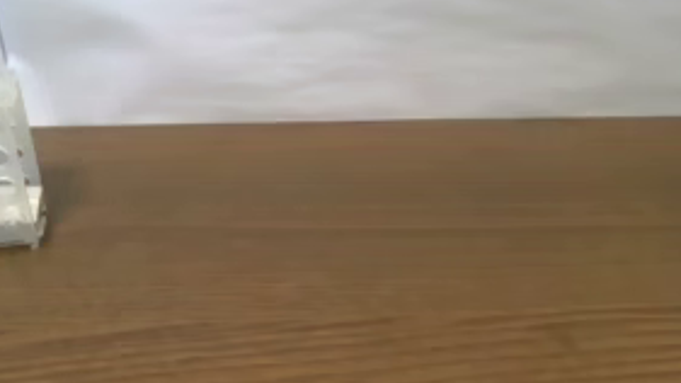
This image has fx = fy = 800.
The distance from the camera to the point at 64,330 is 0.404 m.
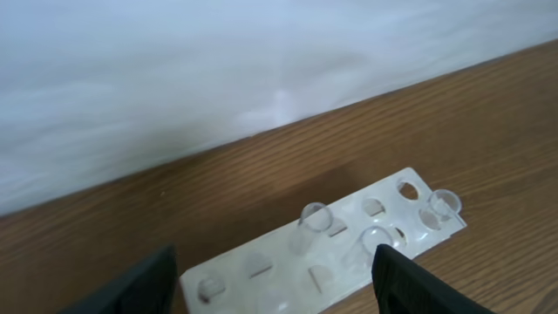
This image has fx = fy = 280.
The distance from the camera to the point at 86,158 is 0.275 m.
